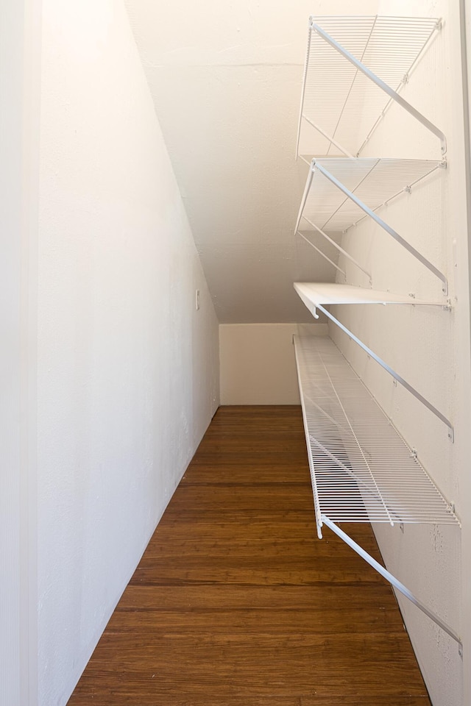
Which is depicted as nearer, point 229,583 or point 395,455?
point 395,455

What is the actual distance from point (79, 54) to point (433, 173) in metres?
0.94

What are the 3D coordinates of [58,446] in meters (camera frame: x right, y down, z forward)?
(-0.40, 0.21, 1.14)

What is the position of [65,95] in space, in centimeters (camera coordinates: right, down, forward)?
(-41, -62, 121)

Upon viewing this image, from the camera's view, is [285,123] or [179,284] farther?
[179,284]

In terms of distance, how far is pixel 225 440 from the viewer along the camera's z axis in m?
3.45

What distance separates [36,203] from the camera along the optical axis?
1020 mm

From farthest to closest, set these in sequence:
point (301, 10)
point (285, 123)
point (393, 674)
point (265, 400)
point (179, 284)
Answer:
1. point (265, 400)
2. point (179, 284)
3. point (285, 123)
4. point (301, 10)
5. point (393, 674)

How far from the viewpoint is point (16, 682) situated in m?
0.93

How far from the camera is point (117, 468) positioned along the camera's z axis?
156cm

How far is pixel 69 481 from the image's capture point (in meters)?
1.20

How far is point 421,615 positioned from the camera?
1.23 meters

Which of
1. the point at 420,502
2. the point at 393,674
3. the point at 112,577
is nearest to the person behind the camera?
the point at 420,502

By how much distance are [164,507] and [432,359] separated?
4.94 ft

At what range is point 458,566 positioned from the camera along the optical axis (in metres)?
0.96

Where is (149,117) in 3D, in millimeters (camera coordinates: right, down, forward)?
(-357, -975, 2078)

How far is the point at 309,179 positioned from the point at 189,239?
1929 millimetres

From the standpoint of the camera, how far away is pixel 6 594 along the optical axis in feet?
2.97

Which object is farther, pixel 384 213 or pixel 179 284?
pixel 179 284

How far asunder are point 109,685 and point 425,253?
4.23 feet

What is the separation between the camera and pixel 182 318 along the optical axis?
2760mm

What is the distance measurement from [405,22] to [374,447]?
1054mm

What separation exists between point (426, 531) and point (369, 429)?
1.49 feet
